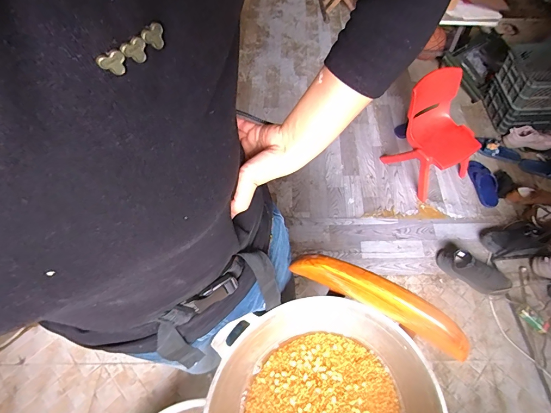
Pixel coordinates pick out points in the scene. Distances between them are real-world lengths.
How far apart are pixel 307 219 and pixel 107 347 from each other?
1200mm

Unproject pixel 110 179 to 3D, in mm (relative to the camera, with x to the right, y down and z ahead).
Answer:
(-93, -16, 196)

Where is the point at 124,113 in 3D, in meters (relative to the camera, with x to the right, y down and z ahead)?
(-0.079, -0.049, 0.181)

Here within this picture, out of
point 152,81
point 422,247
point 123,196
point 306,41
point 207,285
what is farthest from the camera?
point 306,41

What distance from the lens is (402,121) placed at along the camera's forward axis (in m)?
1.752

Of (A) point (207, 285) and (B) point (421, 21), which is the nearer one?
(B) point (421, 21)

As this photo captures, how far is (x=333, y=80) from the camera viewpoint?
332 mm

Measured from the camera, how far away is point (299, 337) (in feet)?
2.242

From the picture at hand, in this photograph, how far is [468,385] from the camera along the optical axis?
1.115 metres

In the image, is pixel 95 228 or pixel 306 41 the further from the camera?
pixel 306 41

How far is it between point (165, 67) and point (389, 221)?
1461mm

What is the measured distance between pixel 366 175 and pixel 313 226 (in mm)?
411

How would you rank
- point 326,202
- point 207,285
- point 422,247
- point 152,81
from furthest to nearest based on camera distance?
point 326,202 → point 422,247 → point 207,285 → point 152,81

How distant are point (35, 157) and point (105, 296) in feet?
0.460

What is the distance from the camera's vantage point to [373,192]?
1.584m

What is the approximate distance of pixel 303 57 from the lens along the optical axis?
7.217 ft

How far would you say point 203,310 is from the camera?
0.409 meters

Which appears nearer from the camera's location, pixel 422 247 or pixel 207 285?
pixel 207 285

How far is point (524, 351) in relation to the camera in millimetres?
1139

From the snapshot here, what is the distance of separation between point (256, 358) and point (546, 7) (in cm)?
264.0

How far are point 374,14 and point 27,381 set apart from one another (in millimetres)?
1609

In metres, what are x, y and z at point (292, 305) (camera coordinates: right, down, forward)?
(0.035, 0.191, 0.620)

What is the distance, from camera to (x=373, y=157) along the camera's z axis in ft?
5.612
